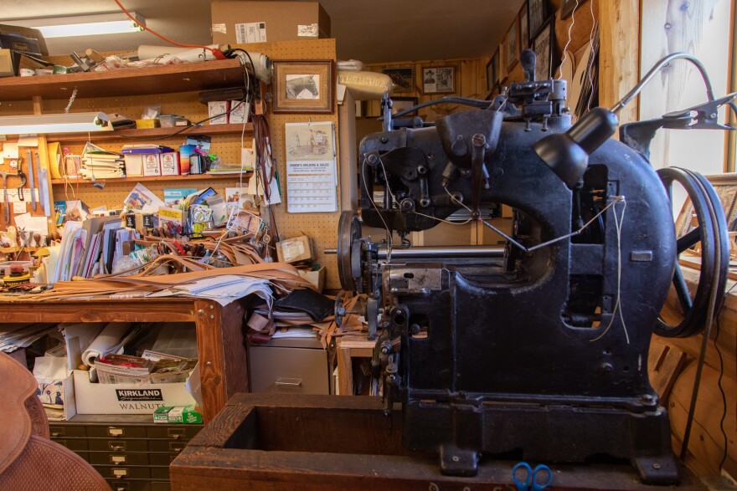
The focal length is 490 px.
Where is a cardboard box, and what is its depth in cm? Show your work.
Position in the image: (126, 396)
Opposite edges: (75, 395), (193, 398)
Apparent size = √((193 - 75)² + (398 - 395)²) = 118 px
Real size ≈ 45.2 cm
Depth = focal length × real size / apparent size = 490 × 45.2 / 118 = 187.7 cm
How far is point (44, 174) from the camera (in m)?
2.37
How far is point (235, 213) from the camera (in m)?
2.27
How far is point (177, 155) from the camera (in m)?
2.30
